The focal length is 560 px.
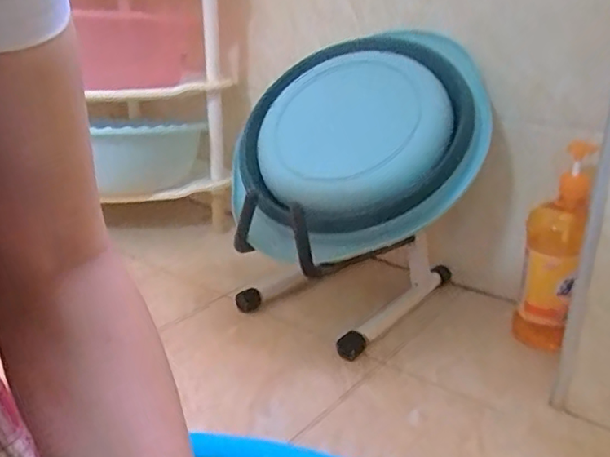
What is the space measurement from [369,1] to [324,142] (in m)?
0.293

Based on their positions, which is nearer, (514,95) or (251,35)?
(514,95)

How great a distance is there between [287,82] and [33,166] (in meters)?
0.621

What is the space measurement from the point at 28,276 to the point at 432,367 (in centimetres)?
56.4

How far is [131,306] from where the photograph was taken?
30.1 cm

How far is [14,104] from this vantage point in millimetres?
254

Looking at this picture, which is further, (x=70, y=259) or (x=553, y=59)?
(x=553, y=59)

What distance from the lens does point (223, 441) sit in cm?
36.0

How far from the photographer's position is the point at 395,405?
655 millimetres

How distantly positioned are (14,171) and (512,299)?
2.488 feet

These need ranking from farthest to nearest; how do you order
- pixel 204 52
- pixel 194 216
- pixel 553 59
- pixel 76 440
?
1. pixel 194 216
2. pixel 204 52
3. pixel 553 59
4. pixel 76 440

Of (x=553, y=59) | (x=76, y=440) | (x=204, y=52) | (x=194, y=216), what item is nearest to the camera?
(x=76, y=440)

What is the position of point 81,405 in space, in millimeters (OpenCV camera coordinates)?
(-108, 86, 272)

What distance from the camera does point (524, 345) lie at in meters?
0.782

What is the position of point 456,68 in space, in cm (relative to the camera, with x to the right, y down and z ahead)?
(21.2, -22.5, 78.6)

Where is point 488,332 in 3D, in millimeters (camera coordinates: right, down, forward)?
(272, 154, 830)

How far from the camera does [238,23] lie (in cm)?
111.2

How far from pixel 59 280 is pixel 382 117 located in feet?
1.837

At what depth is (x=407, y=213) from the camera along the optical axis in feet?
2.322

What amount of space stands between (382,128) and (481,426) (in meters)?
0.389

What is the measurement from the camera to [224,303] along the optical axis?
0.894 metres

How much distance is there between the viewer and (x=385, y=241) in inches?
27.34
